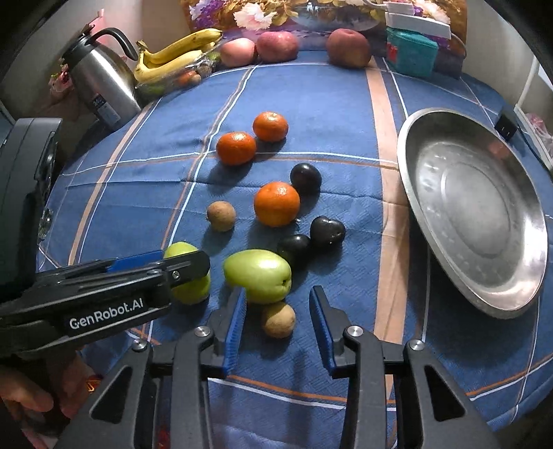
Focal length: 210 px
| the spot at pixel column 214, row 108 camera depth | 26.6 cm |
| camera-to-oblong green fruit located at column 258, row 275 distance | 13.4 cm |
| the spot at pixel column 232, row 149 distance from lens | 18.7 cm |
